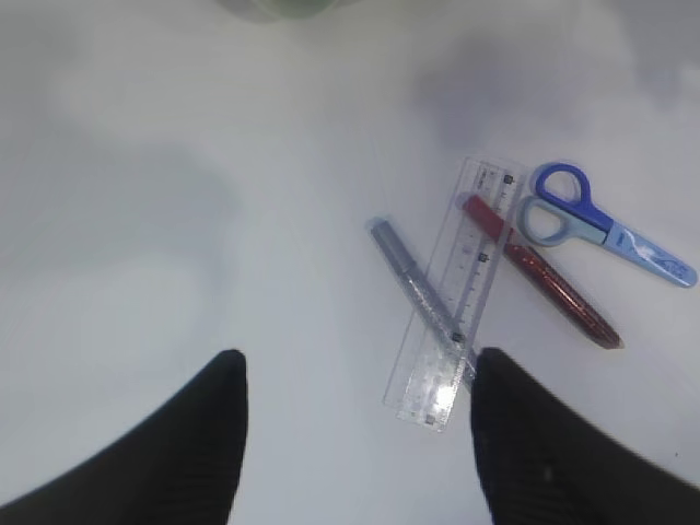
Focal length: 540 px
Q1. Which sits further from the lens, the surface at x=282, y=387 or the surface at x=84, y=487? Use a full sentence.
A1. Between the surface at x=84, y=487 and the surface at x=282, y=387, the object deeper in the scene is the surface at x=282, y=387.

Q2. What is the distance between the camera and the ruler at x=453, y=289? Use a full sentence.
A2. In this image, the depth of the ruler at x=453, y=289 is roughly 12.9 inches.

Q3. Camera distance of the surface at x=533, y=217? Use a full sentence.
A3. From where the picture was taken, the surface at x=533, y=217 is about 13.4 inches away.

